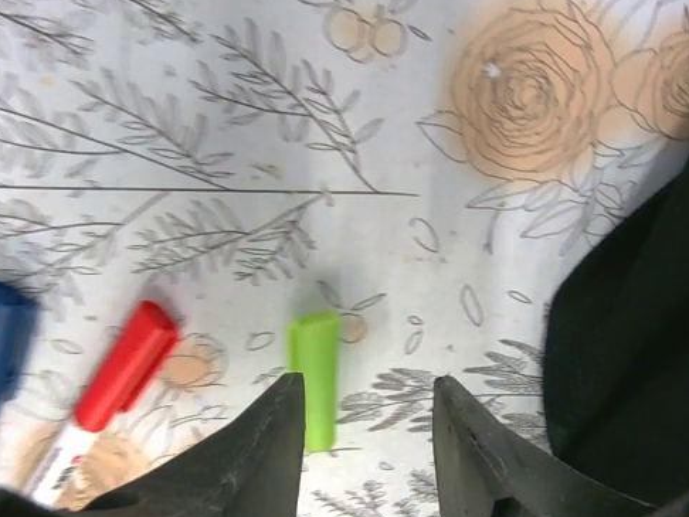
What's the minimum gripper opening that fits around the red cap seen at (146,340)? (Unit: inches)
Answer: 0.5in
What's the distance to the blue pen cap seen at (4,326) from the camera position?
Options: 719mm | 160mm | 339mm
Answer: 160mm
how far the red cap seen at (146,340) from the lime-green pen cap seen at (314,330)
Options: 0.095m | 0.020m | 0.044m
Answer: 0.044m
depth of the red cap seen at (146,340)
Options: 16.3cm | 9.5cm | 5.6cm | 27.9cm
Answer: 16.3cm
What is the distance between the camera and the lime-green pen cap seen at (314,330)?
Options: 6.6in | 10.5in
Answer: 6.6in
